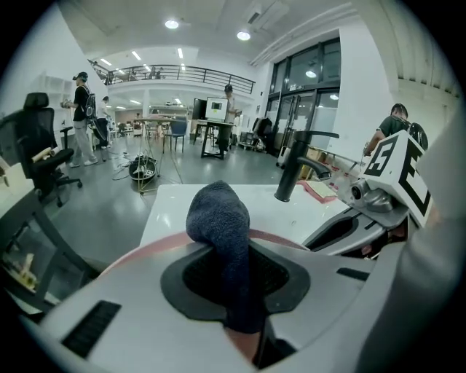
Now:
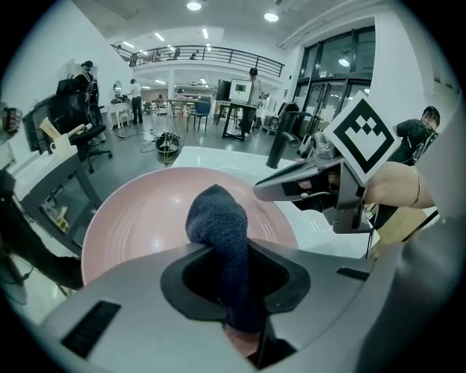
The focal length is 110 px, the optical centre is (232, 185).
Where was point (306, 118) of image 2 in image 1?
[279, 131]
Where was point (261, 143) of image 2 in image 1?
[239, 159]
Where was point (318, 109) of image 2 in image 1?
[290, 121]
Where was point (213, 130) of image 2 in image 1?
[190, 150]
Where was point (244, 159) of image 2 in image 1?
[247, 194]
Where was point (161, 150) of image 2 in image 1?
[135, 177]
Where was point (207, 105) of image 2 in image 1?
[184, 124]
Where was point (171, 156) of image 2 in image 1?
[147, 183]
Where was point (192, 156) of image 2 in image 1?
[175, 204]
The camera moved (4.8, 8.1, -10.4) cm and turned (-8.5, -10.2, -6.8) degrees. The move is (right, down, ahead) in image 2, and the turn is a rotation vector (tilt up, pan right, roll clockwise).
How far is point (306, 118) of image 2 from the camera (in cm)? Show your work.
Same point in image 1: (279, 131)
Lens distortion: too large to triangulate
Depth ~ 331.0 cm
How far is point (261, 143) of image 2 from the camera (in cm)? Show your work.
Same point in image 1: (239, 159)
Lens distortion: small
Corrected for the turn = (239, 159) rotated by (8.5, 10.2, 6.8) degrees = (264, 142)
Disparity in x = 264 - 261 = 3 px, too small to triangulate
Depth ~ 264.9 cm
